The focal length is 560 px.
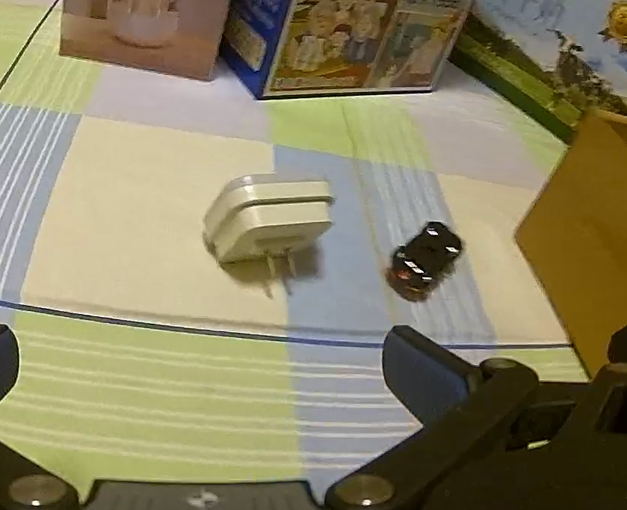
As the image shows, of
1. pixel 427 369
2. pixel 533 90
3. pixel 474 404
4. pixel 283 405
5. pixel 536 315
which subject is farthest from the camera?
pixel 533 90

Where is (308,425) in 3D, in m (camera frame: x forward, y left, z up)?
(0.272, 0.000, -0.085)

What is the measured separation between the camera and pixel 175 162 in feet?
1.203

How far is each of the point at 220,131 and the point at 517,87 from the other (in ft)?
1.287

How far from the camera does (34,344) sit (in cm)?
24.5

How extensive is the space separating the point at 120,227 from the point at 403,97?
0.337m

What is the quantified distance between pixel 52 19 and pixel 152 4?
13.1 centimetres

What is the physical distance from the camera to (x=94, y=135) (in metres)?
0.357

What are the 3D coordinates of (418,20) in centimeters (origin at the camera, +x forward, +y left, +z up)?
(47.6, -10.3, 21.0)

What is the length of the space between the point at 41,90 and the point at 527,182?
43.8 cm

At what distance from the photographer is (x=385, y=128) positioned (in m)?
0.489

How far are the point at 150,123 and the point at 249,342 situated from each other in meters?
0.190

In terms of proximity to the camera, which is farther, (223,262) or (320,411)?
(223,262)

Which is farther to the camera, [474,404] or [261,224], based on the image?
[261,224]

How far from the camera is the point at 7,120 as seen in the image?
0.338 metres

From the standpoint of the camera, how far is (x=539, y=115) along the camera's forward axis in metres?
0.610

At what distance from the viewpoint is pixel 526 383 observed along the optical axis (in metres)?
0.094

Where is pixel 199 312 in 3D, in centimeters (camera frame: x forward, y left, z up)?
(29.4, 6.0, -3.1)

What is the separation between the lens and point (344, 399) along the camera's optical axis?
0.289 m

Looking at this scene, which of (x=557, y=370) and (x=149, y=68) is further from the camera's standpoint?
(x=149, y=68)

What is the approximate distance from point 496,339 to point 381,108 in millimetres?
251

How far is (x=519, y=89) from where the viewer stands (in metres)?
0.613

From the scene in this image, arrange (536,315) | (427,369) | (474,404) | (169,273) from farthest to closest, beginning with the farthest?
(536,315) → (169,273) → (427,369) → (474,404)
